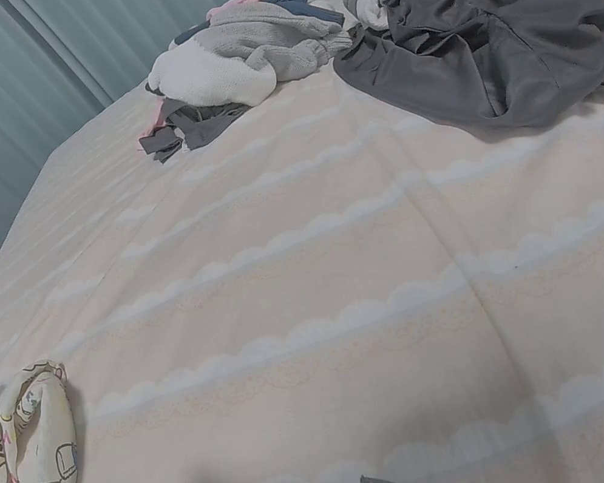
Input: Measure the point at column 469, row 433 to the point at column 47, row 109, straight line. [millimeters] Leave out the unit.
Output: 1640
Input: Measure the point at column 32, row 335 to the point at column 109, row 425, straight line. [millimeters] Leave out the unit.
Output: 195
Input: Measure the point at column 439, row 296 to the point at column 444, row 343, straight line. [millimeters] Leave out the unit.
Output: 26
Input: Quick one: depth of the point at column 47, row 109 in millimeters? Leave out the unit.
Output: 1079
